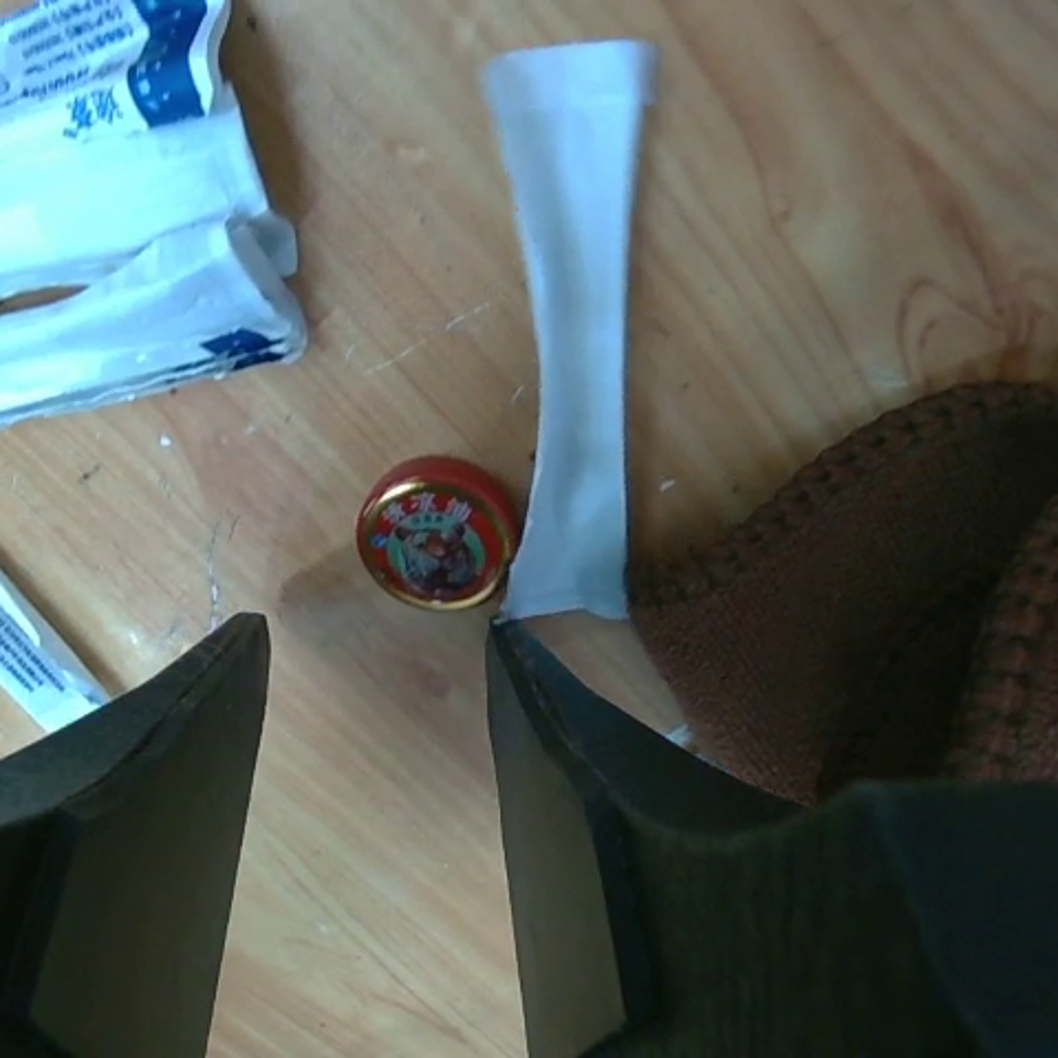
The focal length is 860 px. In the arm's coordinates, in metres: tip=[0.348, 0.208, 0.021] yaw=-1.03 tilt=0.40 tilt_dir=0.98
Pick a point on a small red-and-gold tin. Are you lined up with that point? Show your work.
Small red-and-gold tin: at (435, 530)
Going straight down, the gripper lands at: (381, 618)
Gap right in the picture ~ 0.011 m
Gap up in the picture ~ 0.024 m
Picture right, in the arm's axes = (cos(yaw), sin(yaw)) = (cos(-1.03), sin(-1.03)) = (0.515, -0.857)
Picture up, in the arm's axes = (-sin(yaw), cos(yaw)) = (0.857, 0.515)
Move = gap right * picture right + gap up * picture up = 0.011 * (0.515, -0.857) + 0.024 * (0.857, 0.515) = (0.026, 0.003) m
New position = tip + move = (0.348, 0.208) + (0.026, 0.003) = (0.374, 0.211) m
Length of the move = sqrt(0.026**2 + 0.003**2) = 0.026 m
Lined up (within 0.02 m)? 0.026 >= 0.02, so no
